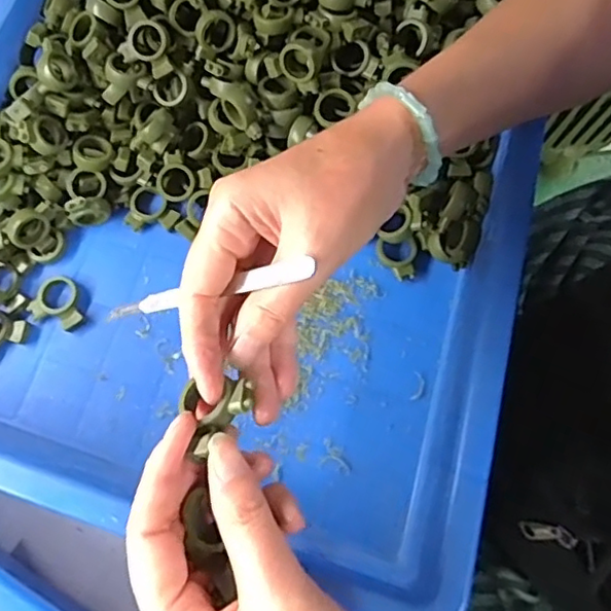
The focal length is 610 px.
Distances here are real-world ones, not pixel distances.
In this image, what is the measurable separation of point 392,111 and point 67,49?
0.251m

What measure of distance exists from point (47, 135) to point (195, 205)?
0.365ft

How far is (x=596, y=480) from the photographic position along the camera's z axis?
0.398 m

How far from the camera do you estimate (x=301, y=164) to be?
260 millimetres

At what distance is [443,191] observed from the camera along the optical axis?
394 mm

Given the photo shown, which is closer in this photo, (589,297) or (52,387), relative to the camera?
(52,387)

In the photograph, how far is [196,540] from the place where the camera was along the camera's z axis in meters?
0.274

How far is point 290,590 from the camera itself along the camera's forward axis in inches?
9.60

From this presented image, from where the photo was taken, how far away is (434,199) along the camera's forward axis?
0.394 meters

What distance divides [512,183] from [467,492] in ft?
0.551

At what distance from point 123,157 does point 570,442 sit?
1.130ft

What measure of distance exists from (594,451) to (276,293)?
0.253 meters

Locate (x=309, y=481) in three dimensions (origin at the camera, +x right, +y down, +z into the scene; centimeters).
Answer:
(0.0, 10.1, 39.1)

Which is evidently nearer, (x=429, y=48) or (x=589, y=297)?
(x=429, y=48)

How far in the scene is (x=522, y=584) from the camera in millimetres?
475

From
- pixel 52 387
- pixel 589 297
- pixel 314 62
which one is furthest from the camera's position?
pixel 589 297

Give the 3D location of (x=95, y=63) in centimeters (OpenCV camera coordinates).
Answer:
(-14.2, -16.4, 38.1)

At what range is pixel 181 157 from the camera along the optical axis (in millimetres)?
404

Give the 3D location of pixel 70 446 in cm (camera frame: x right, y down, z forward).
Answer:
(-14.8, 8.4, 39.1)

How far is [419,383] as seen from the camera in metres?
0.401

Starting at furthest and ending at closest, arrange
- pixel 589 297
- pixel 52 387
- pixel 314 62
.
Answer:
pixel 589 297 → pixel 52 387 → pixel 314 62

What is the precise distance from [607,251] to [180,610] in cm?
40.1
